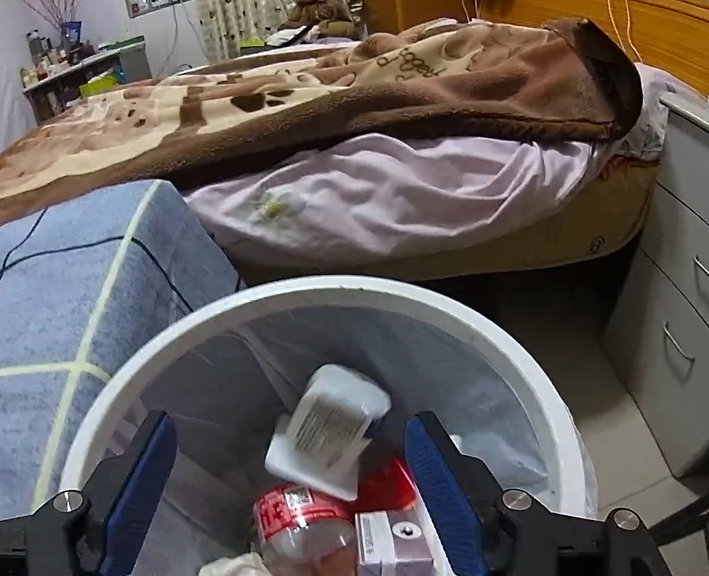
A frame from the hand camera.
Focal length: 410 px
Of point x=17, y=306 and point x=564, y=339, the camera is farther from point x=564, y=339.
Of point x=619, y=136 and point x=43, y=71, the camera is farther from point x=43, y=71.
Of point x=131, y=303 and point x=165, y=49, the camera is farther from point x=165, y=49.
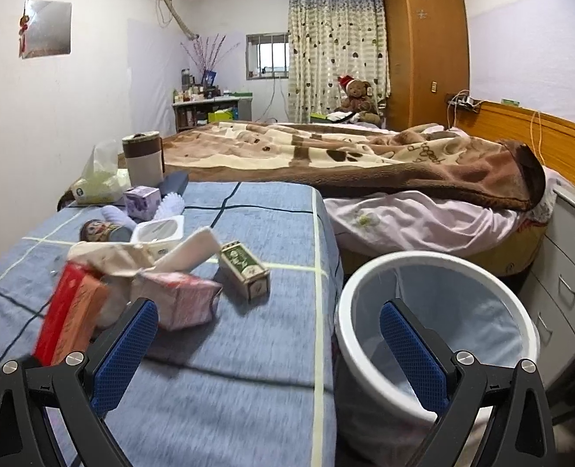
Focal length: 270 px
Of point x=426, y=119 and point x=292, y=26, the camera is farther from point x=292, y=26.
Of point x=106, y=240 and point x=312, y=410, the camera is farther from point x=106, y=240.
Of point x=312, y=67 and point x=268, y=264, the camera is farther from point x=312, y=67.
